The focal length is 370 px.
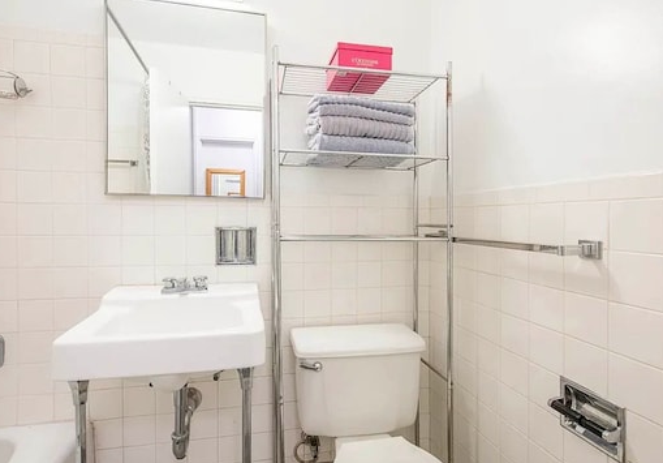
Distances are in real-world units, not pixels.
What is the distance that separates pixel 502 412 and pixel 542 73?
0.99 metres

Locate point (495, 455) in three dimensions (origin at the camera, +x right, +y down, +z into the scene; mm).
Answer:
(507, 694, 1216)

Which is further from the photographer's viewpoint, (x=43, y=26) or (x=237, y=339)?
(x=43, y=26)

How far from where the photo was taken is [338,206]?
1.47 m

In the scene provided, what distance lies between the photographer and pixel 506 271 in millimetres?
1153

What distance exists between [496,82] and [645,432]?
95 centimetres

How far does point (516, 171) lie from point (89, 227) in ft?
4.54

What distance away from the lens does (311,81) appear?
55.7 inches

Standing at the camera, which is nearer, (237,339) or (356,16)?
(237,339)

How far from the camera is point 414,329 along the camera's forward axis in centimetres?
154

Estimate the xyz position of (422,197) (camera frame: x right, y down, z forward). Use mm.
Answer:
(374, -143, 1558)

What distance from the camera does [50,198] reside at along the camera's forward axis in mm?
1210

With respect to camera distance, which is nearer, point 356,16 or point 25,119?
point 25,119

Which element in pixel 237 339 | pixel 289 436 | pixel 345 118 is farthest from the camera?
pixel 289 436

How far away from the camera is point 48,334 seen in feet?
4.04

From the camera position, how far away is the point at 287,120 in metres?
1.43

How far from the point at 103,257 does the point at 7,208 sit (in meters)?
0.33

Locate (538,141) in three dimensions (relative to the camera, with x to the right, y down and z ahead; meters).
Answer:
(0.56, -0.24, 1.02)

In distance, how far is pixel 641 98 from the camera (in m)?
0.76

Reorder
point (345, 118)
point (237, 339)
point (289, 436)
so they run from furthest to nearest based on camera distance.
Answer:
point (289, 436) > point (345, 118) > point (237, 339)

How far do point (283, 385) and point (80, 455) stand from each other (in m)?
0.67

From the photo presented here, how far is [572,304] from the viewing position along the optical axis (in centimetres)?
93

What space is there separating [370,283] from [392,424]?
0.49 meters
